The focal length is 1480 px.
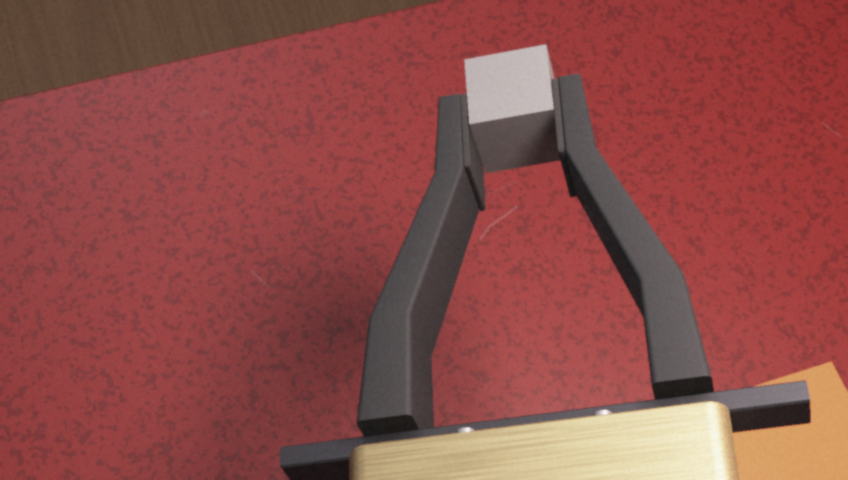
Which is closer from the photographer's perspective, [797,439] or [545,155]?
[545,155]

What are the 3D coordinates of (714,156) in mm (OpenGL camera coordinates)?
(120, 34, -609)

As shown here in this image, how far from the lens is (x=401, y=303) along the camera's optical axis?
0.39m

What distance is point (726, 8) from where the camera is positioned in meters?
0.65

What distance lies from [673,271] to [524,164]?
7.4cm

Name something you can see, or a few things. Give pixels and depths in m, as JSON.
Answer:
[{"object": "block", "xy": [512, 108], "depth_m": 0.413}]

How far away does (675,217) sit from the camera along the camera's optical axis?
59.3cm

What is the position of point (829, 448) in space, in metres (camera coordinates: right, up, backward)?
(0.149, -0.077, -0.541)

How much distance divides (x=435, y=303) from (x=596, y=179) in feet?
0.18

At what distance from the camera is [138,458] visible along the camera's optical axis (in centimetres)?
53.0

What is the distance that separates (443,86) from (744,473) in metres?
0.20

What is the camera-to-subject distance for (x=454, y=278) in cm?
41.2

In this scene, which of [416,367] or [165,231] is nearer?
[416,367]

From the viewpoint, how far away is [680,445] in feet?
1.13

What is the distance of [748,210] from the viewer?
597mm

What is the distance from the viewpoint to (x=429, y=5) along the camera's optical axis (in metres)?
0.64

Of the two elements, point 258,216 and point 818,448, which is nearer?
point 818,448

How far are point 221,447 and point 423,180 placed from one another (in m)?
0.14
